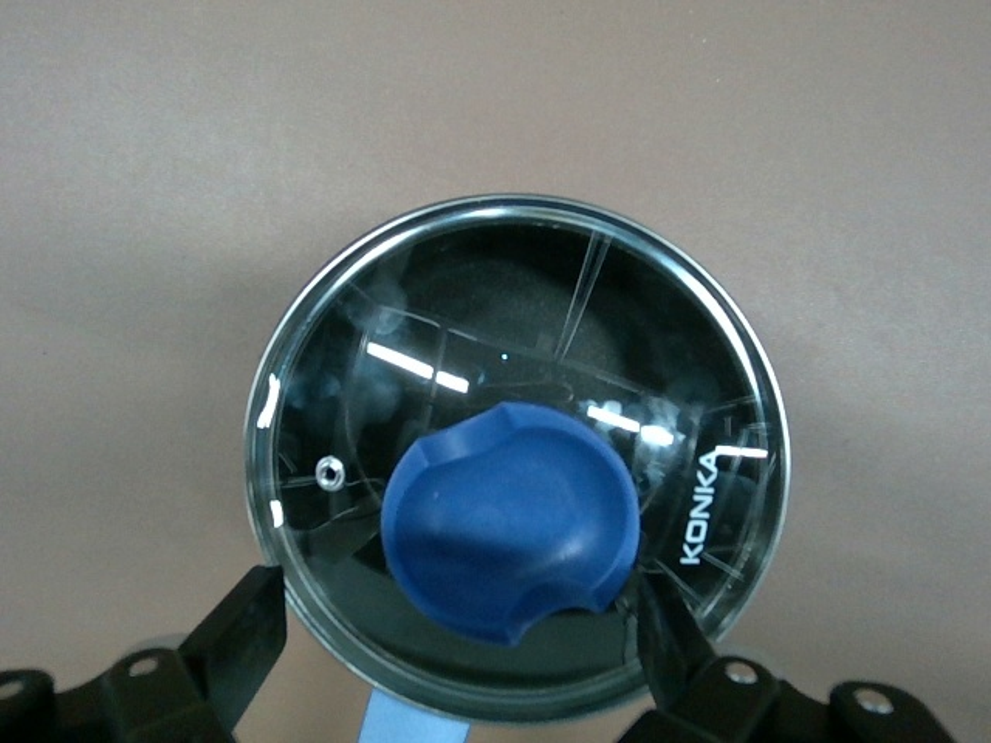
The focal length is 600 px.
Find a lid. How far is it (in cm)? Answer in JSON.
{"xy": [519, 448], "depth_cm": 13.4}
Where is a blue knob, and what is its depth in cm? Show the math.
Location: (510, 519)
Edges: (388, 569), (630, 477)
Apparent size = sqrt((630 - 388)^2 + (569 - 477)^2) = 259 px
Real size ≈ 5.8 cm
Distance = focal length * real size / apparent size = 600 * 5.8 / 259 = 13.4 cm
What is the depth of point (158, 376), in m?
0.276
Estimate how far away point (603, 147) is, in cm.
25.6
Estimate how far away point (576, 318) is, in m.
0.202
